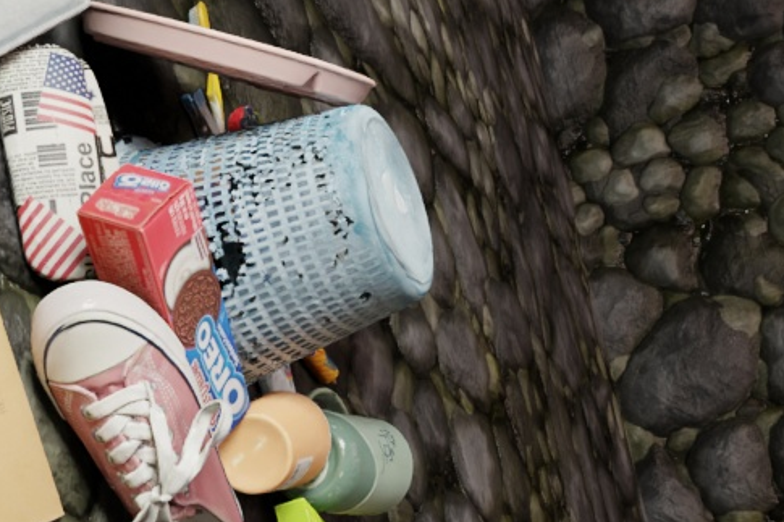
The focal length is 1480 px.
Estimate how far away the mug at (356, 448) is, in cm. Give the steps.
Endpoints: (327, 390), (327, 515)
Real size ~ 10.3 cm
Apparent size = 515 - 390 = 125 px
Distance = focal length * real size / apparent size = 1480 * 10.3 / 125 = 122.0 cm
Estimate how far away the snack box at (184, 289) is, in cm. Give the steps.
Endpoints: (136, 164), (216, 445)
Real size ~ 19.4 cm
Apparent size = sqrt((216 - 136)**2 + (445 - 164)**2) = 292 px
Distance = focal length * real size / apparent size = 1480 * 19.4 / 292 = 98.3 cm
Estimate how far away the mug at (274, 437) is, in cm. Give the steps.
Endpoints: (220, 446), (331, 446)
Real size ~ 8.3 cm
Apparent size = 331 - 220 = 111 px
Distance = focal length * real size / apparent size = 1480 * 8.3 / 111 = 110.7 cm
